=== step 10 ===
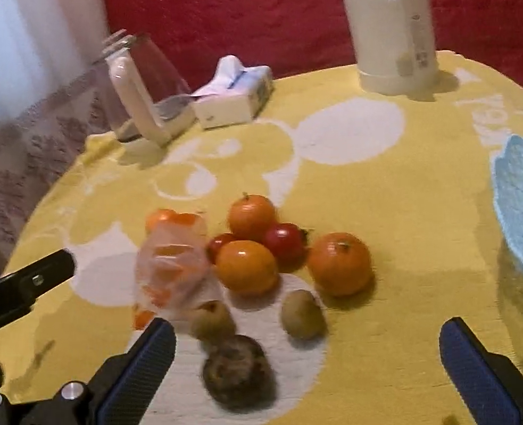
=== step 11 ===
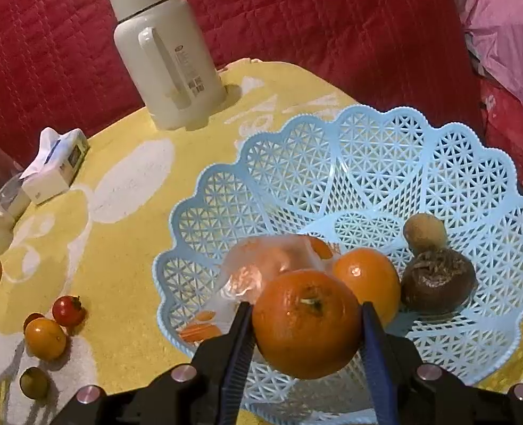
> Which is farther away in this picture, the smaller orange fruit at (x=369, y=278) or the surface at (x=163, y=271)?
surface at (x=163, y=271)
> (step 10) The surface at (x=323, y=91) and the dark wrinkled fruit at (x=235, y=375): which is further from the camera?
surface at (x=323, y=91)
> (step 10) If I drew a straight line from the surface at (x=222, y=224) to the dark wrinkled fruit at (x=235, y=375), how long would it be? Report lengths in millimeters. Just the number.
167
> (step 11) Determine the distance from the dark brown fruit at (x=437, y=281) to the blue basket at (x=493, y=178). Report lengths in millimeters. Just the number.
78
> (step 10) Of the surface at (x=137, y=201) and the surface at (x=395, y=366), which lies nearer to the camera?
surface at (x=395, y=366)
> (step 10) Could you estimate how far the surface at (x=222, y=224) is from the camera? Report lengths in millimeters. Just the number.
306
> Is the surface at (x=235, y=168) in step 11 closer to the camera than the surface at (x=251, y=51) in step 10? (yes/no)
yes
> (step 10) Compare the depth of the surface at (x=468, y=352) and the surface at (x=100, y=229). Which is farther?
surface at (x=100, y=229)
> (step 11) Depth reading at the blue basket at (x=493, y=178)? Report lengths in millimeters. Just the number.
163
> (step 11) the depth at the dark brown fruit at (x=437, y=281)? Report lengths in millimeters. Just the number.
147
